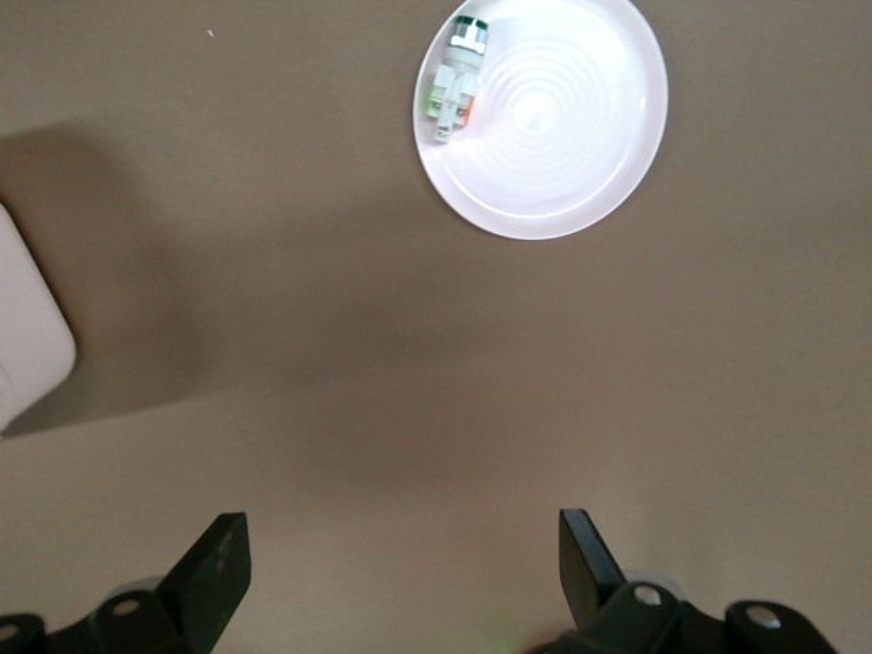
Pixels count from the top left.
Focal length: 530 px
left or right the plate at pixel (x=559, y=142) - right
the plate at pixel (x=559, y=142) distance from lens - 407 millimeters
